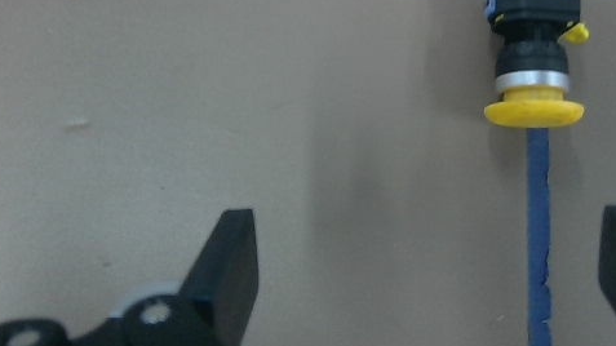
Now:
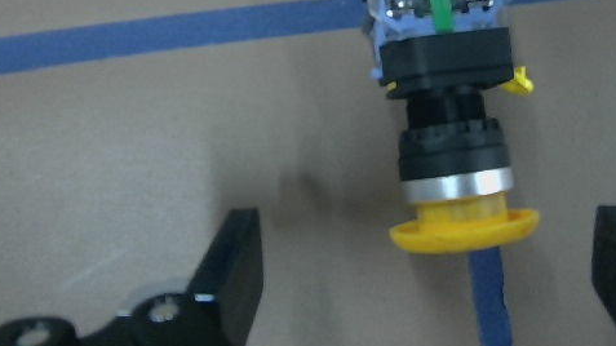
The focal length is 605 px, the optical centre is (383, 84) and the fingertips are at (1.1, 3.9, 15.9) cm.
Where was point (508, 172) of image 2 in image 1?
[567, 78]
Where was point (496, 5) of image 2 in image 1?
out of view
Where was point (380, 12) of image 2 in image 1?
out of view
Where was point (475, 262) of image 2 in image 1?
[532, 151]
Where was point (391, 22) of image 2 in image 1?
out of view
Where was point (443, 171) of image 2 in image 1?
[529, 67]
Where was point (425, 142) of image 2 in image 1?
[519, 50]
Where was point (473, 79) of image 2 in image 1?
[554, 17]
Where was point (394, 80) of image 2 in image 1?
[502, 12]
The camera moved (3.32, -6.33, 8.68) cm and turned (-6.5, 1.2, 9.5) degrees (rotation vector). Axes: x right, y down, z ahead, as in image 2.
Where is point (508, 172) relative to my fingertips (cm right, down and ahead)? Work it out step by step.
Same point in image 1: (567, 78)
Lens distortion: small
Corrected for the turn = (567, 78) rotated by (6.5, -1.2, -9.5) degrees = (546, -20)
Shift in y = -20 − 172 = -192 px
Pixels from centre = -20 − 84 = -104 px
Depth = (focal length × move down − pixels from centre × move ahead) / shift = (605 × (-6.33) − (-104) × 8.68) / (-192) = (-3829.65 − (-902.72)) / (-192) = -2926.93 / (-192) = 15.2 cm
Right of the camera = (x − centre x) × depth / focal length = (508 − 383) × 15.2 / 605 = 3.1 cm
Down from the camera = (y − centre y) × depth / focal length = (172 − 84) × 15.2 / 605 = 2.2 cm
From the fingertips = (right, down, depth) − fingertips = (3.1, 2.2, 15.2) − (1.1, 3.9, 15.9) = (2.0, -1.7, -0.7) cm
Between the fingers? maybe
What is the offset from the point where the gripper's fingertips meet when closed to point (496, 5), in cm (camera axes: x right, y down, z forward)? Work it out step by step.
Same point in image 1: out of view, so can't triangulate
Depth ≈ 15.3 cm
Right of the camera = (x − centre x) × depth / focal length = (496 − 383) × 15.3 / 605 = 2.9 cm
Down from the camera = (y − centre y) × depth / focal length = (5 − 84) × 15.3 / 605 = -2.0 cm
From the fingertips = (right, down, depth) − fingertips = (2.9, -2.0, 15.3) − (1.1, 3.9, 15.9) = (1.8, -5.9, -0.6) cm
Between the fingers? no
